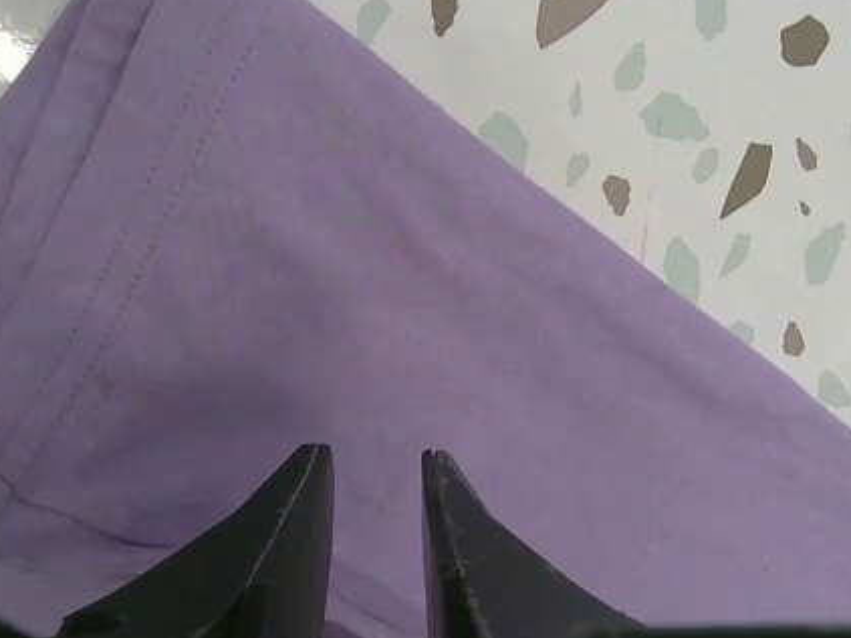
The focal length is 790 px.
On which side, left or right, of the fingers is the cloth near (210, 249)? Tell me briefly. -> The answer is left.
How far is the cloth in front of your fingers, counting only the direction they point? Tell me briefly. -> 1.9 inches from the fingertips.
